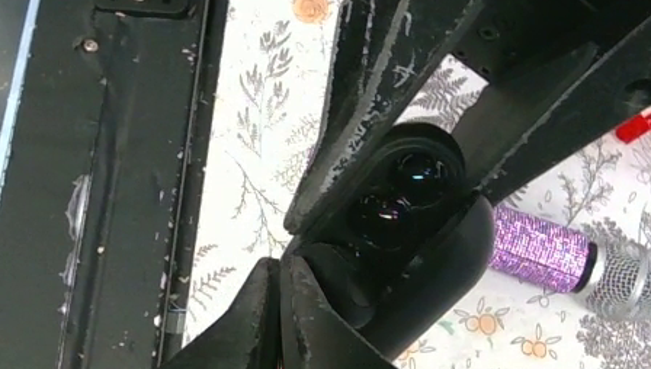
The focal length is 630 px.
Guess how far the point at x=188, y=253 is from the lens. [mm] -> It's about 415 mm away.
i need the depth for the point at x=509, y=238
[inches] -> Its depth is about 15.6 in.
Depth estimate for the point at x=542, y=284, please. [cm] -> I'd say 40.2 cm.
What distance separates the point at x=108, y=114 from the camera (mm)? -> That's 436 mm.
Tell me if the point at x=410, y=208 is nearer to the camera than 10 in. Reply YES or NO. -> YES
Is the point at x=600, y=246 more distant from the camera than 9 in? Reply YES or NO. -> YES
